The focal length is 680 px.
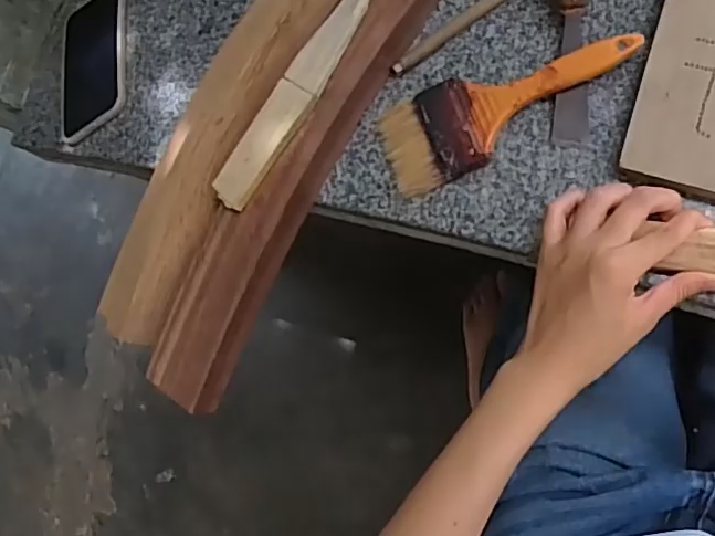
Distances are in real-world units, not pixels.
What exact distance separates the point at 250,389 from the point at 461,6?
0.828m

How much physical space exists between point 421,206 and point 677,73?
7.54 inches

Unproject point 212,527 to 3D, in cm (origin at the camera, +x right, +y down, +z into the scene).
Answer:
(-29.6, 44.7, 117.8)

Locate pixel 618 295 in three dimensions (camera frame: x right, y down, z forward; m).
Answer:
(0.149, 0.015, 0.368)

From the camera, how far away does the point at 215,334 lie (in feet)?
1.561

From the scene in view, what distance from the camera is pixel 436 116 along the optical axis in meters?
0.458

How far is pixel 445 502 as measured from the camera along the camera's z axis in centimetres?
37.9

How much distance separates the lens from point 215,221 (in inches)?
19.38

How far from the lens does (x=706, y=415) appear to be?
1.607ft

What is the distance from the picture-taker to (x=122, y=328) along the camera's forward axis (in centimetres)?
49.3

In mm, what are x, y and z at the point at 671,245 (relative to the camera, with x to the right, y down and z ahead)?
(183, -16, 369)

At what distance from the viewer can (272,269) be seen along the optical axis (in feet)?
1.589

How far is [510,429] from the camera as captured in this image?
383mm

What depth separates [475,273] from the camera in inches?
40.39
